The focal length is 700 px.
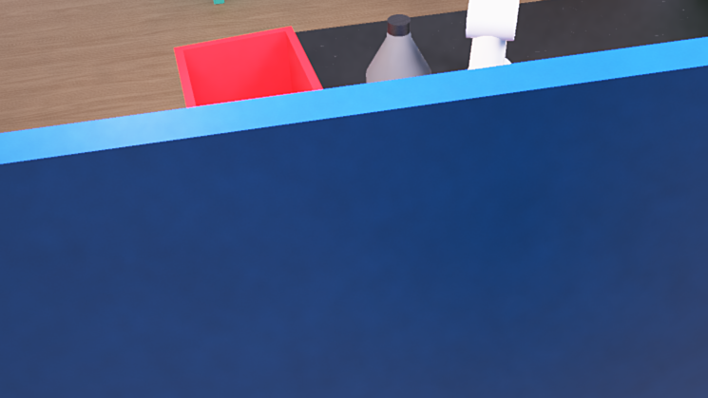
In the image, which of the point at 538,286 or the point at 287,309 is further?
the point at 538,286

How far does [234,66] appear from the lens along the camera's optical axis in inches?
46.75

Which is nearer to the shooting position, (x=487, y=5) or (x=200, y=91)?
(x=487, y=5)

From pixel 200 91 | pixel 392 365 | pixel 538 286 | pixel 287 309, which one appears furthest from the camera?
pixel 200 91

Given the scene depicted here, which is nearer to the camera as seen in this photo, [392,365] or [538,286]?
[538,286]

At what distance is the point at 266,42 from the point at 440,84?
94.3cm

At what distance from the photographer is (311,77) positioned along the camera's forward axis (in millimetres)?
1062

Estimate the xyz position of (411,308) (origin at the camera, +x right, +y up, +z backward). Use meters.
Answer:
(0.028, -0.054, -0.347)

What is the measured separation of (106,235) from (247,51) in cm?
93.7

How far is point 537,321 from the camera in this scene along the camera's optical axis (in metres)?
0.37

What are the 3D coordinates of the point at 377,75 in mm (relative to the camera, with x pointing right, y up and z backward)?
(31, 163, -920)

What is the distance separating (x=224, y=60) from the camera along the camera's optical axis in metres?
1.17

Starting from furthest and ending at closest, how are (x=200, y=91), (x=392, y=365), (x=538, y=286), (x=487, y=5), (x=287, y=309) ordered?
(x=200, y=91) > (x=487, y=5) > (x=392, y=365) > (x=538, y=286) > (x=287, y=309)

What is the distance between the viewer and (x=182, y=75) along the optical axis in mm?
1082

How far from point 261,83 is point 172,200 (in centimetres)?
97.4

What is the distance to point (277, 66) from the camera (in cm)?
121.2

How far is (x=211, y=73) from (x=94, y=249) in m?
0.94

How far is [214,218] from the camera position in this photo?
0.938ft

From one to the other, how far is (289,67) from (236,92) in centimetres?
10.3

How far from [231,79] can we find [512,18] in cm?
54.7

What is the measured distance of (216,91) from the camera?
120.8 cm

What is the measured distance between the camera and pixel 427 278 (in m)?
0.34

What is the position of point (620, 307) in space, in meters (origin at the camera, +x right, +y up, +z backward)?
(0.142, -0.058, -0.379)
